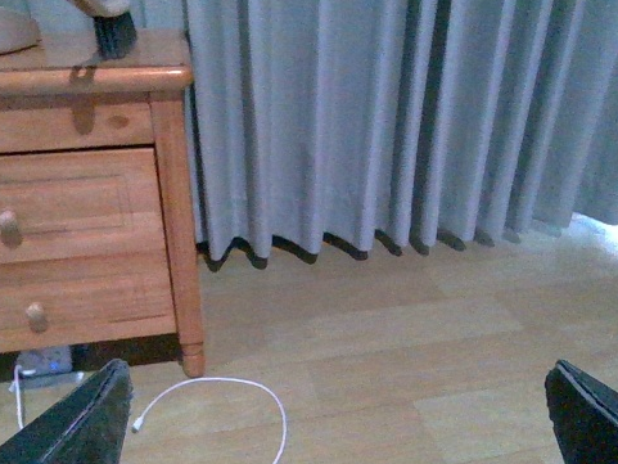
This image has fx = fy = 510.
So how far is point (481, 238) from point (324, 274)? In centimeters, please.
about 40.1 cm
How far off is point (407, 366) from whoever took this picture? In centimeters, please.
about 92.4 cm
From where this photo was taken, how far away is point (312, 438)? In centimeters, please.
about 77.2 cm
